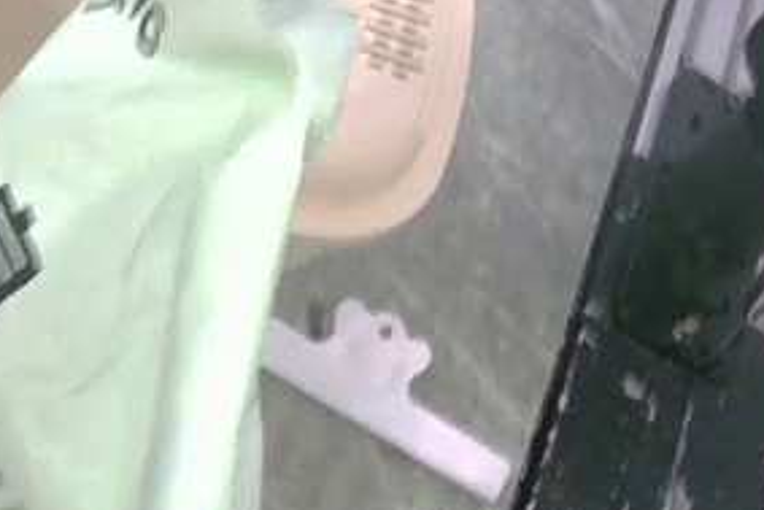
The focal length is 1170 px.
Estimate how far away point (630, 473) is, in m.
0.516
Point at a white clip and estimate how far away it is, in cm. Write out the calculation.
Location: (349, 368)
Edge pixels: (370, 434), (425, 343)
Size in the image = √((425 − 370)² + (434 − 343)²) = 106 px
Real size ≈ 4.4 cm
Depth = focal length × real size / size in the image = 1170 × 4.4 / 106 = 48.6 cm
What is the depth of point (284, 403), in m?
0.466
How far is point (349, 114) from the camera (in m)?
0.414
